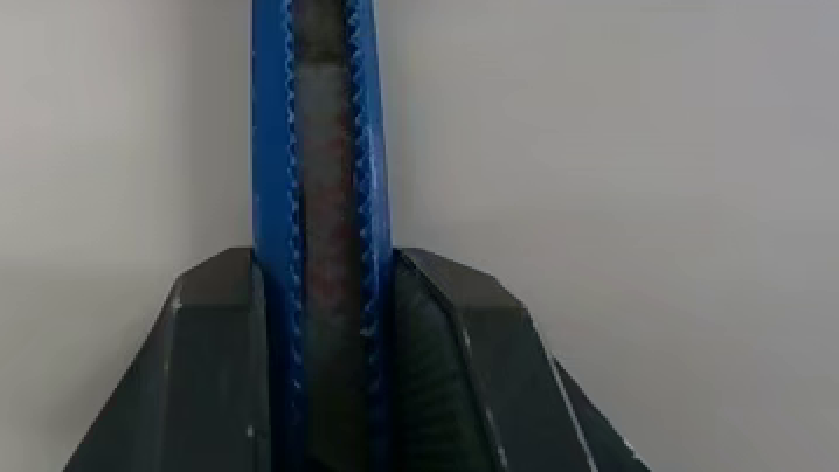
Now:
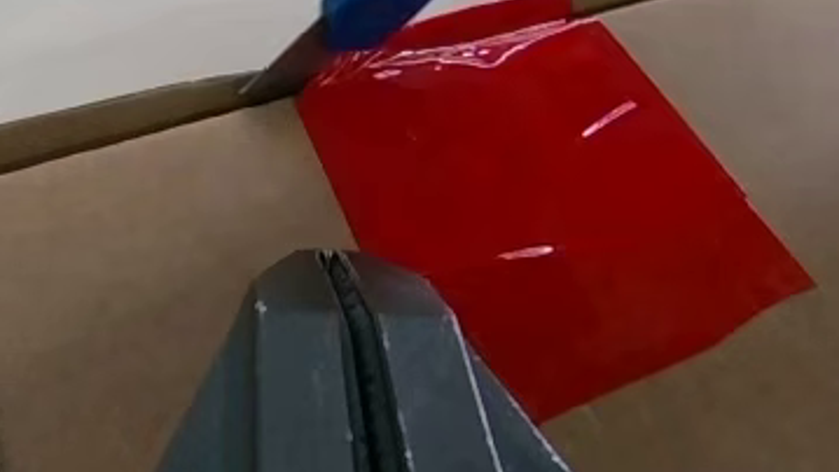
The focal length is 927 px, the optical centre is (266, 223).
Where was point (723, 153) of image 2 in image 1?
out of view
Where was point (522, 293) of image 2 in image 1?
out of view
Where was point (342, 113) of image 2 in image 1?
out of view
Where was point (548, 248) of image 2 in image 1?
out of view
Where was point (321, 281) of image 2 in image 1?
on the gripper
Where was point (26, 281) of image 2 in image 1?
out of view
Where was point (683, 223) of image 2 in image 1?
out of view
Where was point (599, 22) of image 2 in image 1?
out of view
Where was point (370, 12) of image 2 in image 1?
moved
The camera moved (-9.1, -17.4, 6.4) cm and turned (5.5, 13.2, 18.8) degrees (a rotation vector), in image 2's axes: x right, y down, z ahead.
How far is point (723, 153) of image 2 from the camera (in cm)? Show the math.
Match in image 1: out of view, so can't triangulate
Depth ≈ 12.6 cm
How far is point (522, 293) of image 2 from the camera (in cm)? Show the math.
Match in image 1: out of view, so can't triangulate
Depth ≈ 11.1 cm
